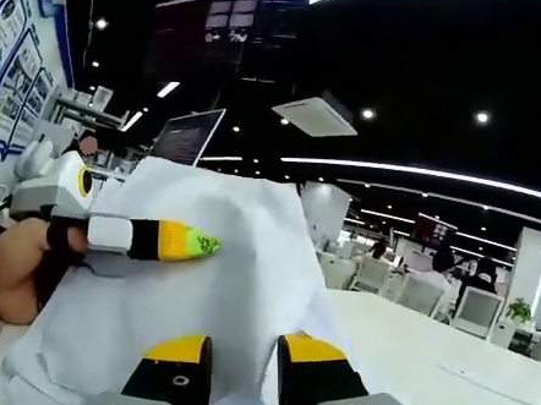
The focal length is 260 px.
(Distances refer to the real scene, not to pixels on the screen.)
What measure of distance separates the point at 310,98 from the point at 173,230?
3.17 m

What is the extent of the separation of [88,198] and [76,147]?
3616 mm

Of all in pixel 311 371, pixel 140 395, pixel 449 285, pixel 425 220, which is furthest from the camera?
pixel 425 220

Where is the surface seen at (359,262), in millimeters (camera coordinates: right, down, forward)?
(1353, 879, 3654)

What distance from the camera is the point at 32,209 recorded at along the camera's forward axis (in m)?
0.13

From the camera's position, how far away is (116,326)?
148 mm

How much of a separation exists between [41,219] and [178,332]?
13.6 centimetres

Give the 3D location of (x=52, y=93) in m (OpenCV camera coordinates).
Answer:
(-3.416, -1.874, 2.740)

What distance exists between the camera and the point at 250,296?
16.5cm

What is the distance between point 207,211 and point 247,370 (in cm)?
13.4

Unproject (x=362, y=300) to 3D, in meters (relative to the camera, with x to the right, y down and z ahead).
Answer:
(0.325, 0.329, 0.801)

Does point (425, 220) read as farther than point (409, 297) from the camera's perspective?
Yes

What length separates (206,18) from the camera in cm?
68.6

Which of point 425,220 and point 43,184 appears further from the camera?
point 425,220

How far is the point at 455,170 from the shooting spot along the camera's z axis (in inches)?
142.18

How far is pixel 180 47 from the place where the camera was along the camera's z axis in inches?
28.85

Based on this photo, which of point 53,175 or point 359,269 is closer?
point 53,175

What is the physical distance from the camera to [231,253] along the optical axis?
0.633 ft

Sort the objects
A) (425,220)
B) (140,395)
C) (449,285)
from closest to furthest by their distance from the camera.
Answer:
(140,395), (449,285), (425,220)

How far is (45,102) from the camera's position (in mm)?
2615

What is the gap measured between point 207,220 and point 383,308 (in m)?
0.79

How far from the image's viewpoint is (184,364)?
0.08m

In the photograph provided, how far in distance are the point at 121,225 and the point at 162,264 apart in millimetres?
45
